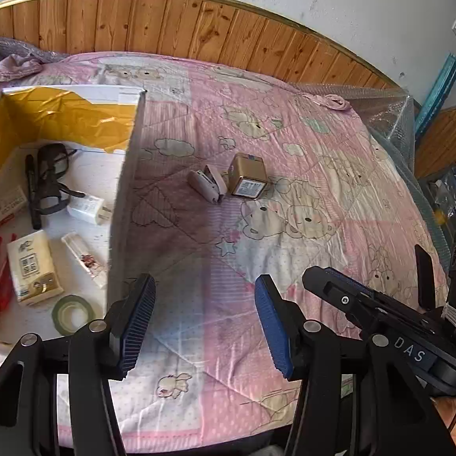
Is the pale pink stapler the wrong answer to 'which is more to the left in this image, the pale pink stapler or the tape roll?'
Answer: Yes
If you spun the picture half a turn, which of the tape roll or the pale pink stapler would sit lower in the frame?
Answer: The pale pink stapler
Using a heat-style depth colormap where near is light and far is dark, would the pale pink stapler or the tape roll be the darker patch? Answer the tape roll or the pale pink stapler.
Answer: The pale pink stapler
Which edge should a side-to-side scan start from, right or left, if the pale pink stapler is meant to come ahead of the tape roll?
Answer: Right
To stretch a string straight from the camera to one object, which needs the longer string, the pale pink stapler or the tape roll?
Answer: The pale pink stapler
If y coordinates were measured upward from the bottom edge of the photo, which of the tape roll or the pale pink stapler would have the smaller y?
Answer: The tape roll
